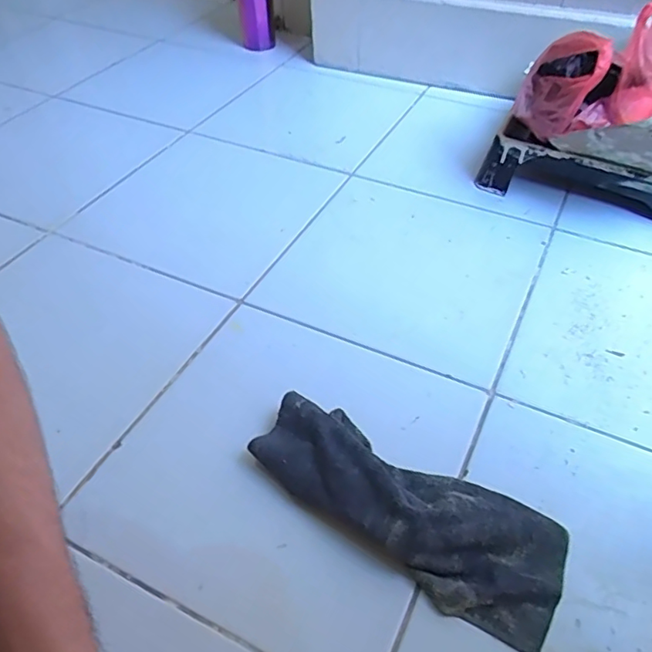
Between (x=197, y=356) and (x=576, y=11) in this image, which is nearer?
(x=197, y=356)

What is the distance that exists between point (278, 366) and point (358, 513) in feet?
0.660

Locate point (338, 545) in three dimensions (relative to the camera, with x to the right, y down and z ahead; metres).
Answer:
(0.011, 0.179, 0.459)

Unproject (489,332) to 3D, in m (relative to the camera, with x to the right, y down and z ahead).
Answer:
(0.183, 0.007, 0.620)

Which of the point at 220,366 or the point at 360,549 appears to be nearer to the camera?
the point at 360,549

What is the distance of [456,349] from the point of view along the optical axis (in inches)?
23.82

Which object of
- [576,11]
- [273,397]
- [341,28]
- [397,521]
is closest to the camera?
[397,521]

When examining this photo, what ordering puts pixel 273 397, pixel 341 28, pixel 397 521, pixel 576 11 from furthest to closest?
pixel 341 28 > pixel 576 11 > pixel 273 397 > pixel 397 521

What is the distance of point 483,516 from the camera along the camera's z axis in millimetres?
441

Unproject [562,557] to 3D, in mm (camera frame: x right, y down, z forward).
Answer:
(187, 184, 438)

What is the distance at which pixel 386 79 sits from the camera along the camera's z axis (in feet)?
3.339

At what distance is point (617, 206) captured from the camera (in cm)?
74.3

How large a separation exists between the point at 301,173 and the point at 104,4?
921 mm

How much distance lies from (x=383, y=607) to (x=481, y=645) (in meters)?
0.075

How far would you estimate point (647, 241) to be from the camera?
2.301ft

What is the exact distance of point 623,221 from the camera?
0.733m

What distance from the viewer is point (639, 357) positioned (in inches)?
22.68

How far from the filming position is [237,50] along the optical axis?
3.873ft

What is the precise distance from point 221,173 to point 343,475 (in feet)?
2.190

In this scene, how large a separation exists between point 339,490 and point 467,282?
0.340 metres

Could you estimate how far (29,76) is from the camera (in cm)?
152.5

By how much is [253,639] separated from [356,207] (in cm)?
55.5
